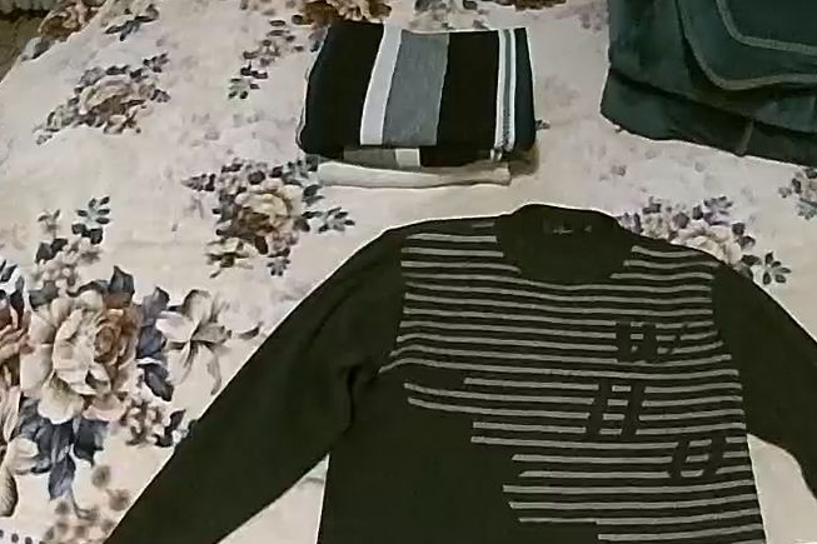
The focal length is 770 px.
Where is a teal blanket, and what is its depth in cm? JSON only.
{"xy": [800, 16], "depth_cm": 86.5}
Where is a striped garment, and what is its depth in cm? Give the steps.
Pixel: (389, 95)
Edges: (307, 91), (532, 101)
Apparent span = √((532 - 307)² + (101 - 91)²) = 225 px
True span ≈ 29.5 cm
Distance = focal length × true span / apparent span = 770 × 29.5 / 225 = 101.0 cm
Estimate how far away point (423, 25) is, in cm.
117.6
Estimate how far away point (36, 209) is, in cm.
96.5
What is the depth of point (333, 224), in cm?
95.1
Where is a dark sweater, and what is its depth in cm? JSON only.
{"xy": [536, 394], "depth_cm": 79.9}
